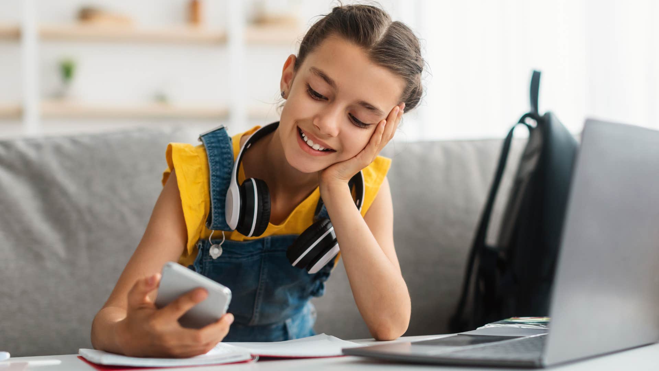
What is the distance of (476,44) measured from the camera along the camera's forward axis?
3.18 meters

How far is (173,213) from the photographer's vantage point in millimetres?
969

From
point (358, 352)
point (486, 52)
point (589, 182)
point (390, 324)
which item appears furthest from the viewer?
point (486, 52)

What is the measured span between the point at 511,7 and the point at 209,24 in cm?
188

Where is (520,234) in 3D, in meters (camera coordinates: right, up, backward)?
(0.49, -0.13, -1.42)

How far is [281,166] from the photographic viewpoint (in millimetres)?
1114

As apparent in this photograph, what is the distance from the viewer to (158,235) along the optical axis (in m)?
0.93

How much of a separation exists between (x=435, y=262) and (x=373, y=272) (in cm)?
60

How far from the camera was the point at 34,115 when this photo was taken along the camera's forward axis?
3.17 metres

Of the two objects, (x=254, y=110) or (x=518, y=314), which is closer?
(x=518, y=314)

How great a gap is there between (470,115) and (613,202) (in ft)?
9.01

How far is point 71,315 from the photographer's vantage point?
4.02 feet

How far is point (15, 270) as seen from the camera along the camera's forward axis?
1.21 m

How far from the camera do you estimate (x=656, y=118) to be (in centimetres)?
254

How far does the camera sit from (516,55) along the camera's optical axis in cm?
303

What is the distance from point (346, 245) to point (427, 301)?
606 mm

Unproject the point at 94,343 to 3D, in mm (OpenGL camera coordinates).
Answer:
(-317, -213, -742)

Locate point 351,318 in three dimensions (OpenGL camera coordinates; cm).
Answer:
(6, -34, -140)

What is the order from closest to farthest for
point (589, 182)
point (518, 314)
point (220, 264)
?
point (589, 182) → point (220, 264) → point (518, 314)

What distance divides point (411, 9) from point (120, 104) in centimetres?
188

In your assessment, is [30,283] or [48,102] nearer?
[30,283]

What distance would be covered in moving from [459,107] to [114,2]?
2244mm

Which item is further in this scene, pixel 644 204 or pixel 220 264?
pixel 220 264
